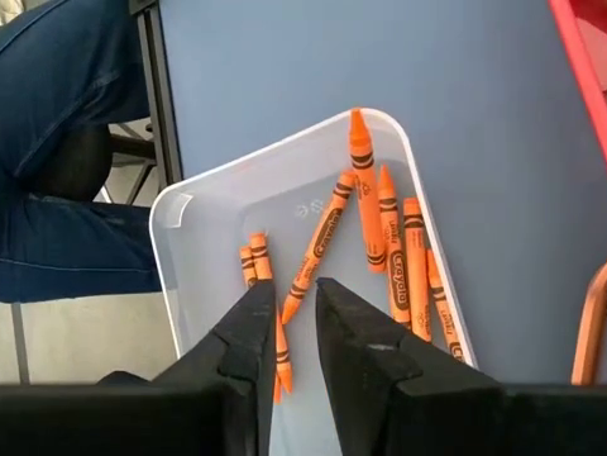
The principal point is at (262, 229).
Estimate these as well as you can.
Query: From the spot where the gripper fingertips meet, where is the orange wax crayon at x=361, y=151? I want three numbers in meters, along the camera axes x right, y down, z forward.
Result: (0.028, -0.047, 0.048)
